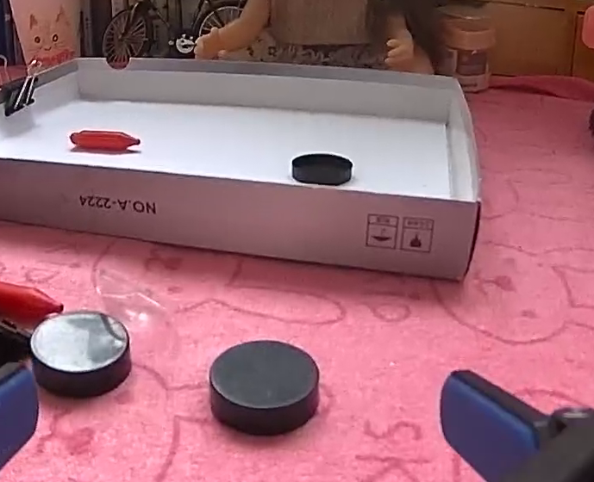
1. How long would a straight line from the point at (173, 0) to the point at (346, 410) be?
(A) 54.5 centimetres (B) 95.7 centimetres
(A)
2. Between the point at (296, 206) and the point at (173, 0), which is nearer the lens?
(A) the point at (173, 0) (B) the point at (296, 206)
(B)
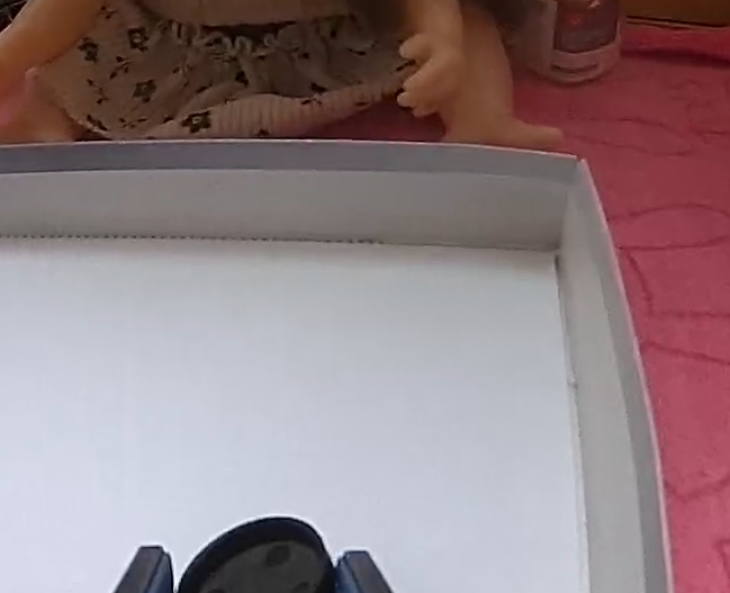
3. How long would a straight line from the point at (679, 482) to the point at (359, 477) be?
(A) 13.2 centimetres (B) 8.0 centimetres (C) 4.9 centimetres
(B)
4. Between the point at (679, 482) and the point at (205, 332), which is nearer the lens?
(A) the point at (205, 332) (B) the point at (679, 482)
(B)
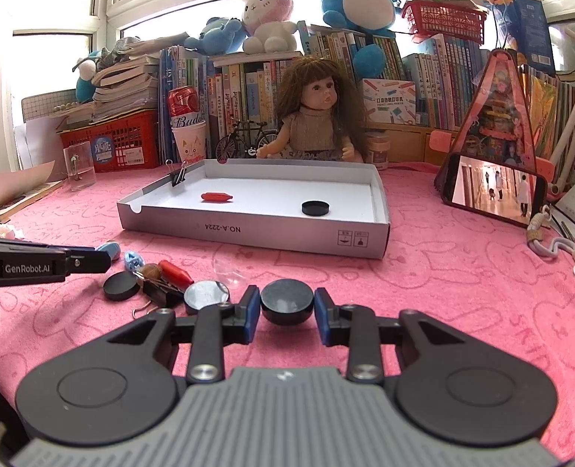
5. How long would a straight line from the point at (120, 303) to the point at (306, 323) be?
(A) 14.6 centimetres (B) 21.4 centimetres
(A)
6. Between the point at (338, 17) and the point at (375, 170), which is nearer the lens?
(A) the point at (338, 17) (B) the point at (375, 170)
(B)
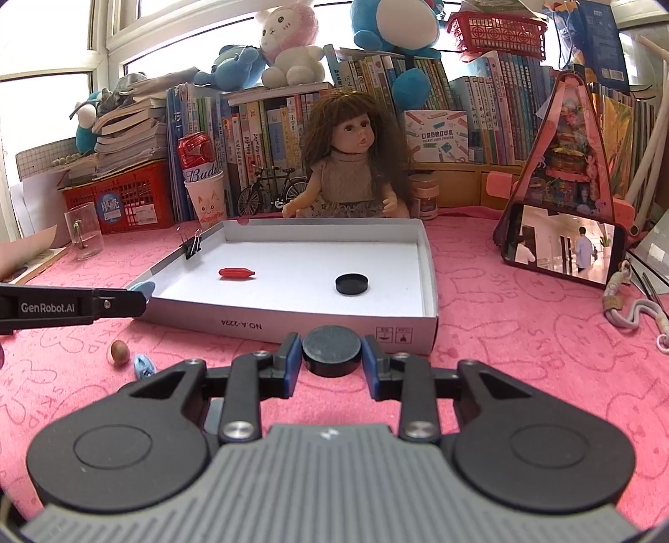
7. How long would a straight line from the point at (428, 249) to the point at (506, 394) be?
(A) 25.7 centimetres (B) 6.6 centimetres (C) 3.4 centimetres (D) 13.1 centimetres
(A)
8. Between the point at (523, 147) and the point at (567, 198), which is nearer the lens?
(A) the point at (567, 198) (B) the point at (523, 147)
(A)
